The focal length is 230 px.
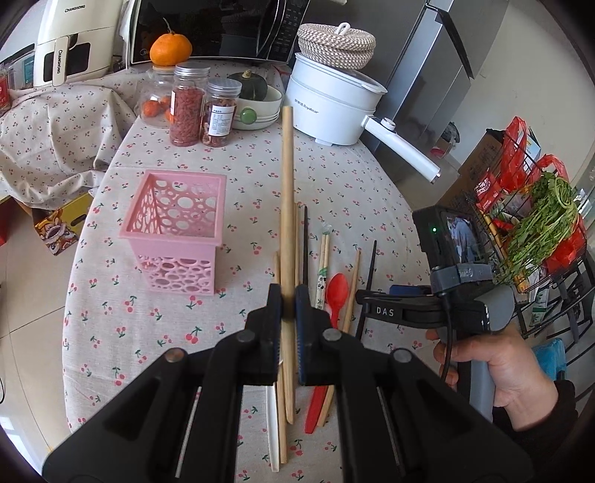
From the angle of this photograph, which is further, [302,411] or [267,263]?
[267,263]

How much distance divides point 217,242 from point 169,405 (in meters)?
0.114

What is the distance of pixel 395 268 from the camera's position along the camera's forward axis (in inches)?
12.77

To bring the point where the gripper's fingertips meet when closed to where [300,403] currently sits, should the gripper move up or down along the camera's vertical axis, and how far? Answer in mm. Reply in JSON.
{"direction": "down", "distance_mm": 127}

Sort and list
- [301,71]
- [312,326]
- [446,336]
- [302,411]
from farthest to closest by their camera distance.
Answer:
1. [301,71]
2. [302,411]
3. [446,336]
4. [312,326]

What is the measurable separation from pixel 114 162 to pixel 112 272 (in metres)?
0.203

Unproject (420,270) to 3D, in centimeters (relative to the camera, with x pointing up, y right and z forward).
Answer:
(-6.2, 22.3, 33.7)

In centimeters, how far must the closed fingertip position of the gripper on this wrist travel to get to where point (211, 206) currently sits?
12.4

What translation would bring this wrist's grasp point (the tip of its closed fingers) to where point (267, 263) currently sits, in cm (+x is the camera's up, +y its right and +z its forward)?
(-0.1, -2.4, 13.8)

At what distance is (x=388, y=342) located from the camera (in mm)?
240

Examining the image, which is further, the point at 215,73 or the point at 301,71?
the point at 215,73

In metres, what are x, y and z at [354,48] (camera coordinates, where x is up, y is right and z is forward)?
(0.356, 0.128, 0.318)

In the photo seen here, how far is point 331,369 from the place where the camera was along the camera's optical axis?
0.065m

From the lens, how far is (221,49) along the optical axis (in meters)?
0.420

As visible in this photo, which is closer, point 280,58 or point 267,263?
point 267,263

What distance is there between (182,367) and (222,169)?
1.084 feet

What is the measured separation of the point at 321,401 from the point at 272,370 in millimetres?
167

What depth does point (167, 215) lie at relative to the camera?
20.9 cm

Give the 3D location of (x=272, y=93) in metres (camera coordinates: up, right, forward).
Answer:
(0.321, -0.036, 0.455)

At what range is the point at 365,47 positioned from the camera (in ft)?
1.047

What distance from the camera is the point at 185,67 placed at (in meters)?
0.250

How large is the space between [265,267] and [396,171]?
0.967 m

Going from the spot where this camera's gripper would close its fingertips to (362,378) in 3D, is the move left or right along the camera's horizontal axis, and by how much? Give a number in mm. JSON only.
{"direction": "right", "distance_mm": 22}

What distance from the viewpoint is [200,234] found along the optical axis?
0.783 feet

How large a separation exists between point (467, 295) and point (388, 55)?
2.235ft

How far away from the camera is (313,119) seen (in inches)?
17.82

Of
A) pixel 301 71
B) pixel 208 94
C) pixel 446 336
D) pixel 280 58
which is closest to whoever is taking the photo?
pixel 446 336
